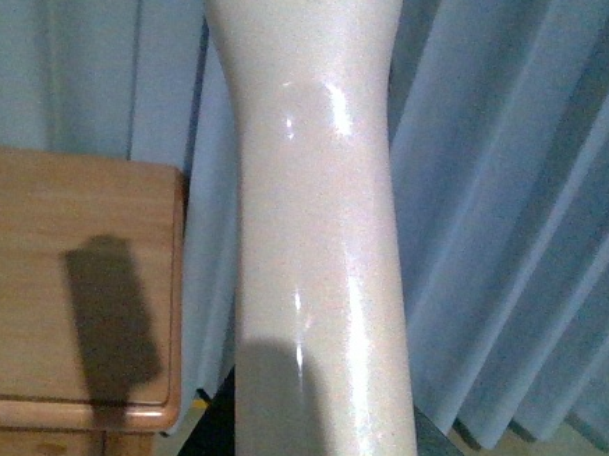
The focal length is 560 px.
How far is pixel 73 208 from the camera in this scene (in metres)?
0.619

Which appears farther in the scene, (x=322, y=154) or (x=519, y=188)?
(x=519, y=188)

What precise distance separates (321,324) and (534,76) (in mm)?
735

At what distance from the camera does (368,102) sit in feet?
0.277

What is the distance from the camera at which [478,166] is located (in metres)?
0.756

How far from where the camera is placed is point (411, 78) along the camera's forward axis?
0.679 meters

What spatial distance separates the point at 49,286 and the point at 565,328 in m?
0.809

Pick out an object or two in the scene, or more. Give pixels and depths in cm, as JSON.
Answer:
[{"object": "beige handle", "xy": [318, 262], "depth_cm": 7.2}]

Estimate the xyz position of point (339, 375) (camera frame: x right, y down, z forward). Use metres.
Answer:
(0.004, 0.018, 0.068)

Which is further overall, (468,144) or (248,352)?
(468,144)

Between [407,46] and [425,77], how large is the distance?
42 millimetres

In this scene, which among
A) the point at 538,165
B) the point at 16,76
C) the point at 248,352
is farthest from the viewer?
the point at 538,165

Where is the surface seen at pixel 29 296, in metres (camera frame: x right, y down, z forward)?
(-0.250, 0.062, 0.483)

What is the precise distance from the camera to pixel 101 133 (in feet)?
2.406

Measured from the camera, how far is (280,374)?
0.223 feet

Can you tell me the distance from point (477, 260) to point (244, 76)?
859mm

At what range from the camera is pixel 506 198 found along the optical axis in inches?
32.84

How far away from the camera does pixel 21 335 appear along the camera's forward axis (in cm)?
44.4
